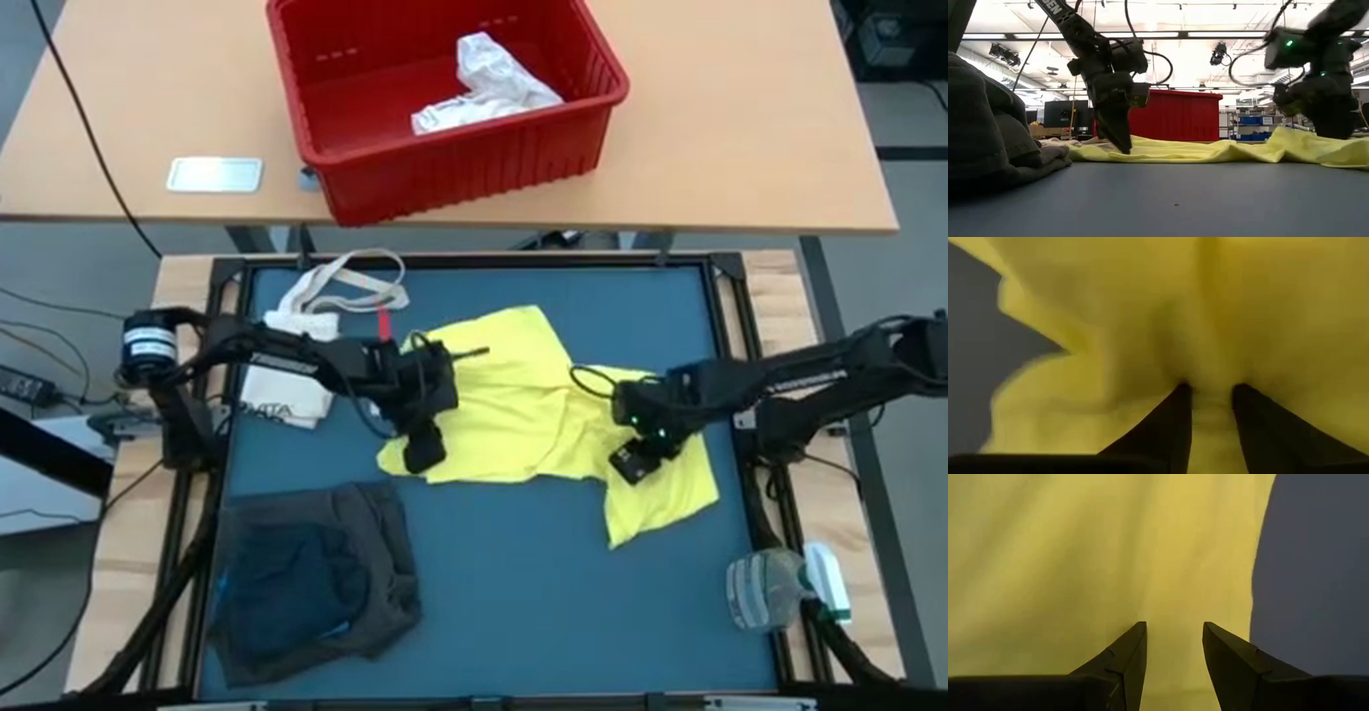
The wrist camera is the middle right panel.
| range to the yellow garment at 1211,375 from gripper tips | 0.3 in |
